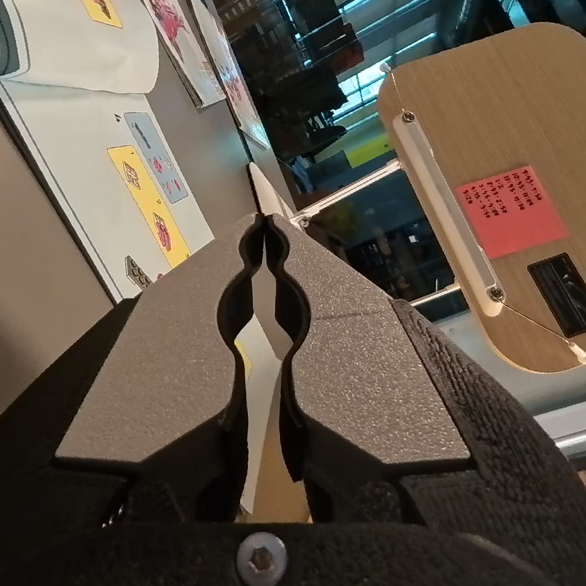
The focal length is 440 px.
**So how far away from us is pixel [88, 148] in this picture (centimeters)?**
Roughly 18.0 centimeters from the viewpoint.

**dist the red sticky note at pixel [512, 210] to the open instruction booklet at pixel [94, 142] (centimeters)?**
Approximately 38.4 centimeters.

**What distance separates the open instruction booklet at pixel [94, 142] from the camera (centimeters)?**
Estimated at 18.5 centimeters.

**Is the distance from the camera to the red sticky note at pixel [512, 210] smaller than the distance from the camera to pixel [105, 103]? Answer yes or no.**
no

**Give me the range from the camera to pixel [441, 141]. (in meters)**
Close to 0.444 meters.

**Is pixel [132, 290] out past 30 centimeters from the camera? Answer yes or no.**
no

